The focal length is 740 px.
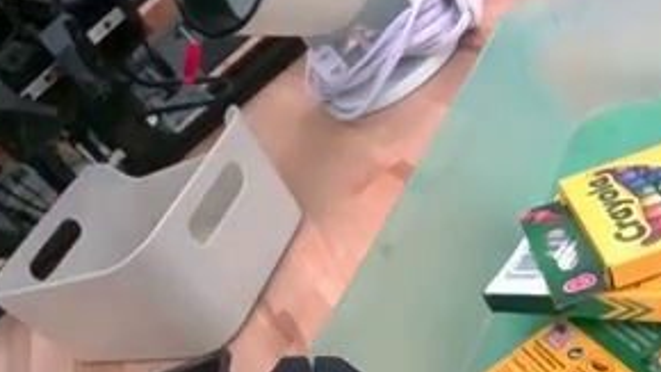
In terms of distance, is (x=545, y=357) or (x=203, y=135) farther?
(x=203, y=135)

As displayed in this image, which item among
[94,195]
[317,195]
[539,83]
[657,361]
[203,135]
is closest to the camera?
[657,361]

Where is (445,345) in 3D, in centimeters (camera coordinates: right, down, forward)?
(4.5, 6.3, 29.7)

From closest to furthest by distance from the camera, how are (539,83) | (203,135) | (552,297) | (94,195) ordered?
(552,297) < (539,83) < (94,195) < (203,135)

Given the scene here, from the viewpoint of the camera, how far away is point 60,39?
1.740 feet

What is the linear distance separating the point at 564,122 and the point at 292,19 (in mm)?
183

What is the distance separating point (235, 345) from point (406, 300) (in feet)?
0.522

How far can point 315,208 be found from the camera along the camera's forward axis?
0.478 metres

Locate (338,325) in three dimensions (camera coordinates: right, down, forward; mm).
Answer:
(2, 48, 254)

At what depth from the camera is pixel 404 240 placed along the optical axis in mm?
285

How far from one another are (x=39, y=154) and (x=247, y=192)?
7.50 inches

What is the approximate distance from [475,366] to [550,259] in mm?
53

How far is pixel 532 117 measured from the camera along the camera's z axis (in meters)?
0.362

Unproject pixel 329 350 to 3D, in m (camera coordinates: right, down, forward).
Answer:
(-0.001, 0.056, 0.250)

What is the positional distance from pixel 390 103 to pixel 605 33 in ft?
0.631

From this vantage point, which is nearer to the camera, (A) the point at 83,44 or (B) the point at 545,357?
(B) the point at 545,357

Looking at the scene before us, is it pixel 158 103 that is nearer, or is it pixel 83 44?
pixel 83 44

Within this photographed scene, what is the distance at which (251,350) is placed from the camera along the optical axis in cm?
39.7

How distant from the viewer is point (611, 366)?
0.246 meters

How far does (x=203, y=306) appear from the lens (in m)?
0.404

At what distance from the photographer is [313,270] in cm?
42.4

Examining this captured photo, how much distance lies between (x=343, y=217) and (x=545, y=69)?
0.145m

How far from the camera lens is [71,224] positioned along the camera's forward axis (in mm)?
552
